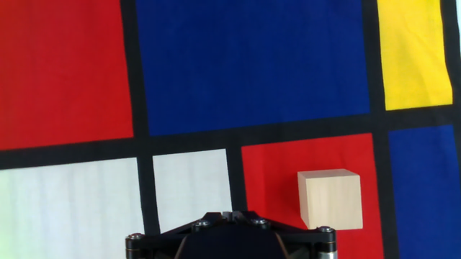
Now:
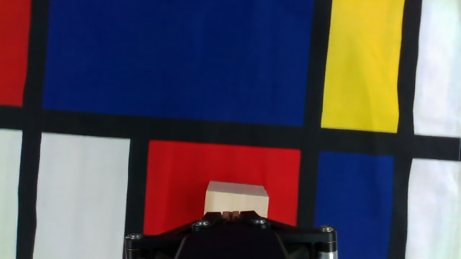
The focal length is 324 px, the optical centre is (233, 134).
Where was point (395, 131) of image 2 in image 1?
[450, 102]
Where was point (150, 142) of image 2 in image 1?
[242, 148]
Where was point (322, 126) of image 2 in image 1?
[386, 109]
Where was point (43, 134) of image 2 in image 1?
[154, 157]
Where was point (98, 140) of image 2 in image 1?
[199, 154]
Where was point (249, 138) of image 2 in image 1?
[325, 130]
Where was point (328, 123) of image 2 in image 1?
[391, 105]
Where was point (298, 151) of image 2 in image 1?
[370, 134]
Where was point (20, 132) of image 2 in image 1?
[135, 158]
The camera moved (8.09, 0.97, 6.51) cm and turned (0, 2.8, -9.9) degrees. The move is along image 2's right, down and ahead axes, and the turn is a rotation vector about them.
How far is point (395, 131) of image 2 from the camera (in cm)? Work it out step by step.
Match in image 1: (450, 102)
Lens distortion: small
With the camera's turn undone = (450, 102) rotated by (0, -2.8, 9.9) degrees = (430, 138)
Parallax in x = 430 - 395 = 35 px
Pixels from centre = 430 - 233 = 197 px
Depth = (focal length * move right - pixels from centre * move ahead) / parallax = (324 * 8.09 - 197 * 6.51) / 35 = (2621.16 - 1282.47) / 35 = 1338.69 / 35 = 38.2 cm
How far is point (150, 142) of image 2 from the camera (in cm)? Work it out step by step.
Match in image 1: (242, 148)
Lens distortion: small
With the camera's turn undone = (242, 148) rotated by (0, -2.8, 9.9) degrees = (224, 148)
Parallax in x = 224 - 150 = 74 px
Pixels from centre = 224 - 233 = -9 px
Depth = (focal length * move right - pixels from centre * move ahead) / parallax = (324 * 8.09 - (-9) * 6.51) / 74 = (2621.16 - (-58.59)) / 74 = 2679.75 / 74 = 36.2 cm
